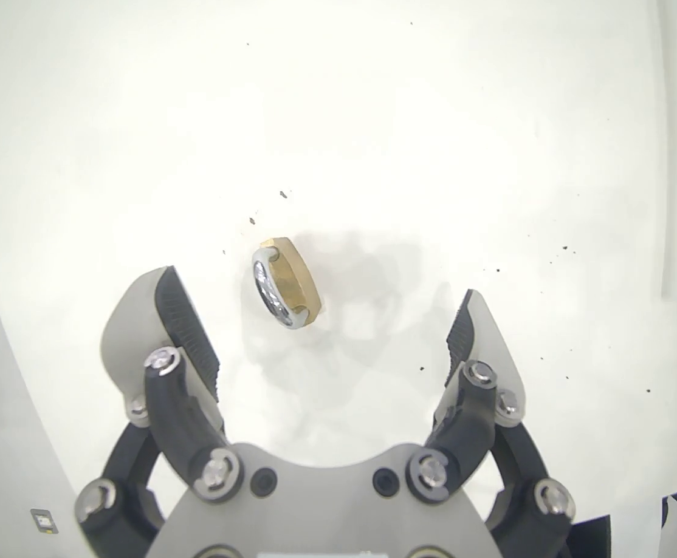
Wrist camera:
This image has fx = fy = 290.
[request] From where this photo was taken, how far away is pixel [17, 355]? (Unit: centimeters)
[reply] about 19.7 centimeters
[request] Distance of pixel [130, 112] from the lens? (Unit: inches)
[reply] about 6.4 inches
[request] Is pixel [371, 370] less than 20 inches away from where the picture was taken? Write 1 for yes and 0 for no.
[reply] 1
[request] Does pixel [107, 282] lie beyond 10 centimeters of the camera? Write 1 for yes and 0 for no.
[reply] 1
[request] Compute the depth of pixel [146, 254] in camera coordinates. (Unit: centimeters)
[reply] about 17.7 centimeters
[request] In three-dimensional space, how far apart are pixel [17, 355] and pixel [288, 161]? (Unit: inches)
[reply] about 9.9 inches
